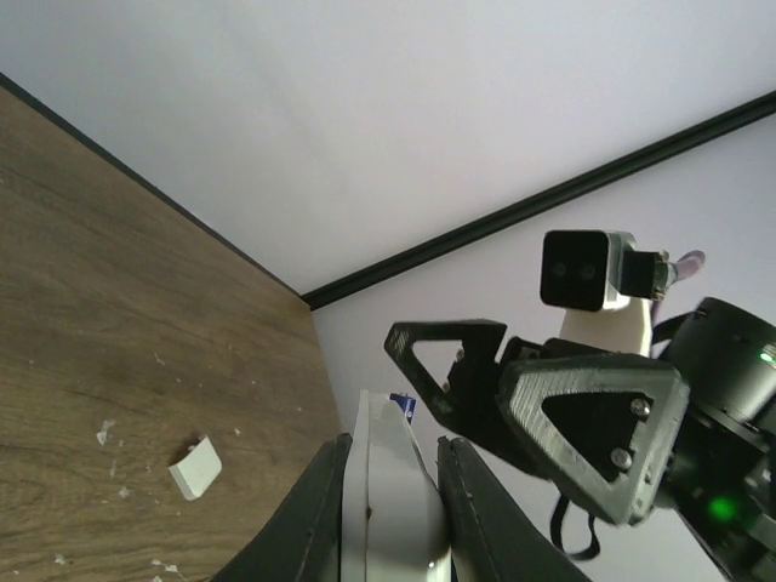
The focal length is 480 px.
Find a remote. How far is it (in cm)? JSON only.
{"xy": [394, 509], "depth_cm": 6.6}
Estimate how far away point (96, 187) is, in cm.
45.2
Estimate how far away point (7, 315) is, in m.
0.312
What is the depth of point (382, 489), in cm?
7.0
